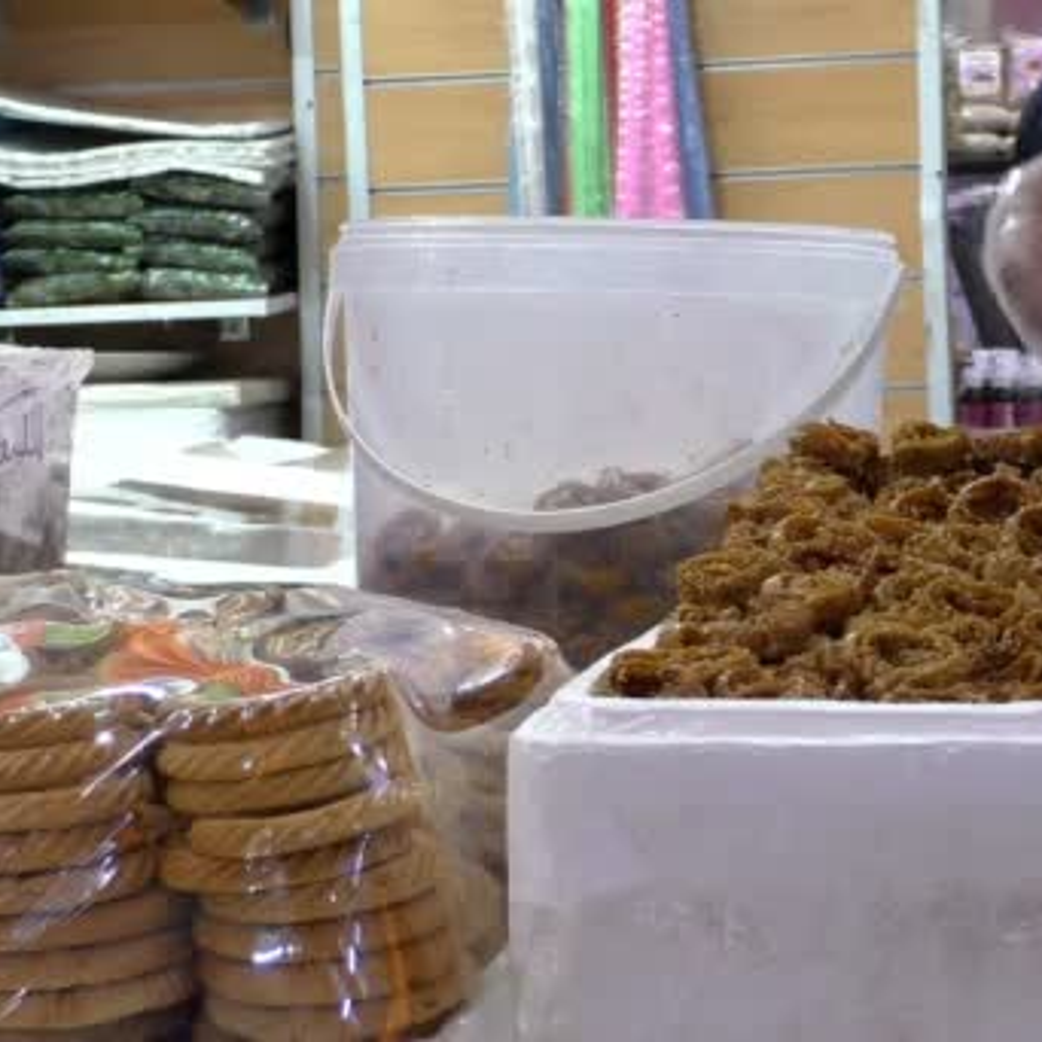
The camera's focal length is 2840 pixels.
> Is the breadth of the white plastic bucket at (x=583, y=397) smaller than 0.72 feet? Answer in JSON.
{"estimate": false}
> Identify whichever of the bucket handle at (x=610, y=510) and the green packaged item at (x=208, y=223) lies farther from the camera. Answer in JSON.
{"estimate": "green packaged item"}
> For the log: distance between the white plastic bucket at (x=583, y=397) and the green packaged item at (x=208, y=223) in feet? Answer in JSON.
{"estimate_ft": 6}
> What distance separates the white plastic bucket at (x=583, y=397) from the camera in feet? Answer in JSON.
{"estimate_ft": 5}
